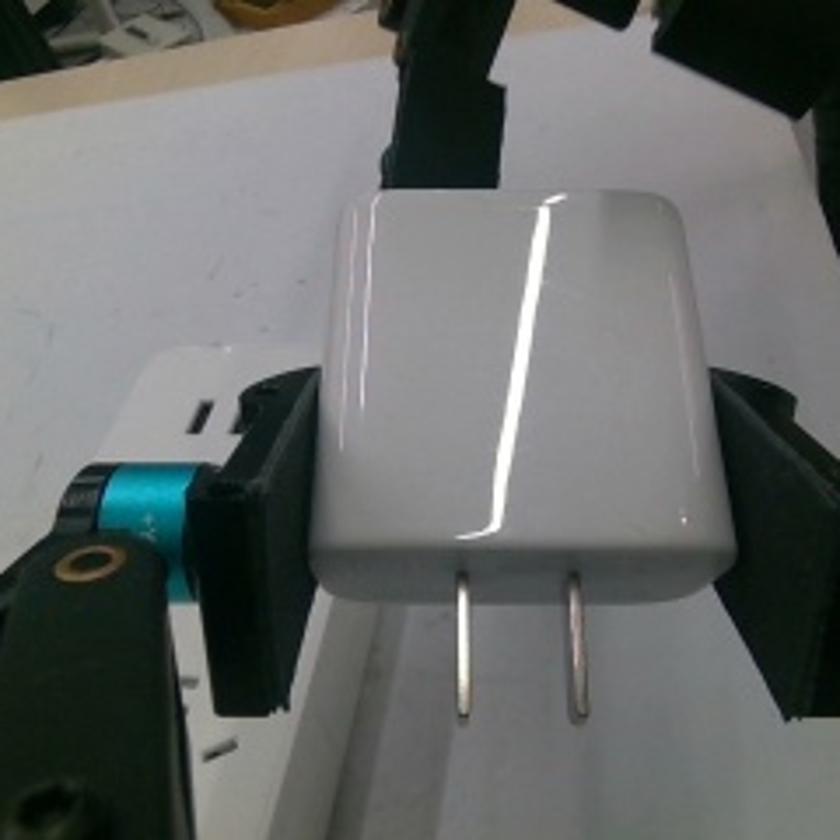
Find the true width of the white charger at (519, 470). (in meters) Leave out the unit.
0.049
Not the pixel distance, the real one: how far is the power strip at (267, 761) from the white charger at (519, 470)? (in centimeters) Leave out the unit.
9.9
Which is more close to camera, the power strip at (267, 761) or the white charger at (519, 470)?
white charger
